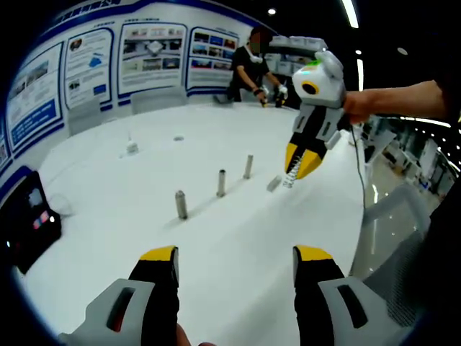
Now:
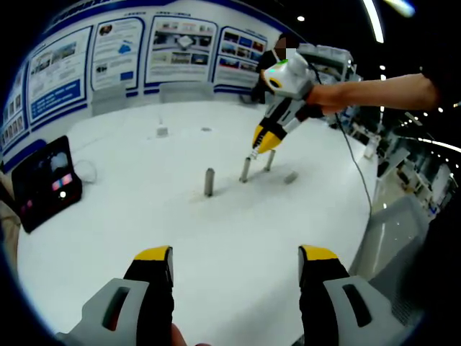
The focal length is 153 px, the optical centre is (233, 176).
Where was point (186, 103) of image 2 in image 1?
[159, 111]
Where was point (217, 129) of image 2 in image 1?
[190, 137]
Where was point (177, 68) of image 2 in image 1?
[149, 75]
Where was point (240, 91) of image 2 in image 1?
[215, 92]
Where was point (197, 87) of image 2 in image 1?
[169, 93]
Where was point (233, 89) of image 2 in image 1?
[208, 90]
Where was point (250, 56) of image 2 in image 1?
[222, 54]
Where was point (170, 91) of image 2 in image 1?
[141, 100]
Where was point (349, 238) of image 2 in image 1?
[344, 240]
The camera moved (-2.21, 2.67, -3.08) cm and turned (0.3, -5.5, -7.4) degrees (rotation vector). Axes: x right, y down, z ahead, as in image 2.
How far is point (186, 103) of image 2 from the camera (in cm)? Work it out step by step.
Match in image 1: (159, 111)
Lens distortion: too large to triangulate
Depth by eye ≈ 91.9 cm
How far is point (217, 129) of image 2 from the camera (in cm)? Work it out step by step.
Match in image 1: (190, 137)
Lens distortion: small
Without the rotation = (190, 137) rotated by (-0.3, 5.5, 7.4) degrees = (211, 134)
Shift in x = 211 − 217 = -6 px, too small to triangulate
Depth by eye ≈ 57.2 cm
